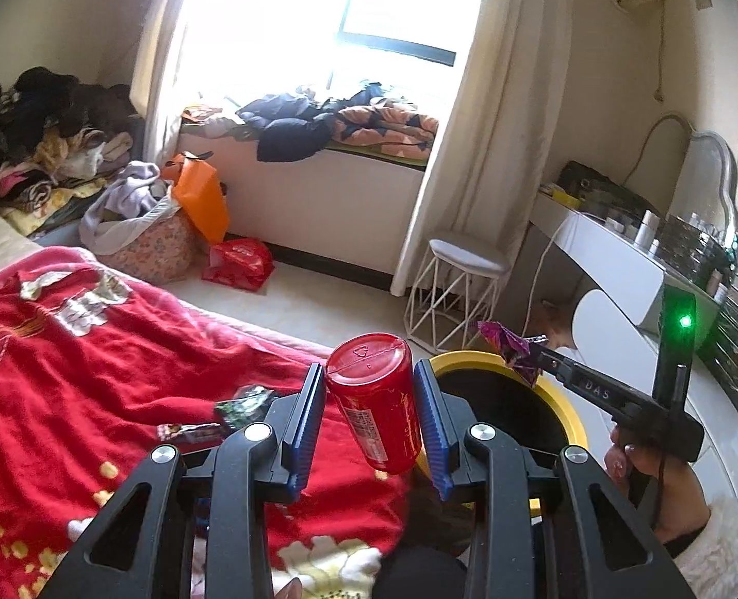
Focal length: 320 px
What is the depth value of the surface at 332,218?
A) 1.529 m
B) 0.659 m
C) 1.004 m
A)
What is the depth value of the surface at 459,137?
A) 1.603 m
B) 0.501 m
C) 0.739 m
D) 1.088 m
D)
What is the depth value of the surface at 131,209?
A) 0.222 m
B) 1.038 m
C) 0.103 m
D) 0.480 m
B)
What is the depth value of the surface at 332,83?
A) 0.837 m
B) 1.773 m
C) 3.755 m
B)
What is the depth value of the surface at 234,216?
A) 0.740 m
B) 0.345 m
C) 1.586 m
C)
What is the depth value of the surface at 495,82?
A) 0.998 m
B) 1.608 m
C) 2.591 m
A)
